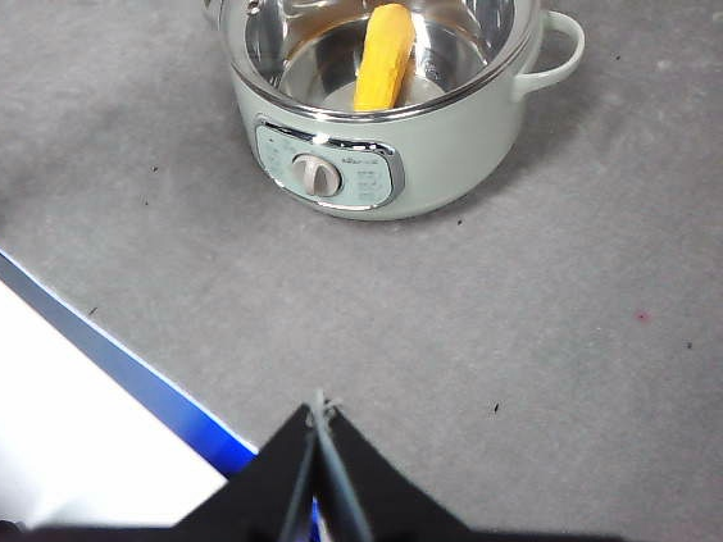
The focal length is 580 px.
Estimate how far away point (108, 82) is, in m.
0.633
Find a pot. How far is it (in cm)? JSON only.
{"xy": [403, 160], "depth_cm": 41.5}
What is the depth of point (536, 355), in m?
0.438
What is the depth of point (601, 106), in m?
0.530
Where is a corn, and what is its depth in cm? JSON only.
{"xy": [391, 32], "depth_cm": 48.7}
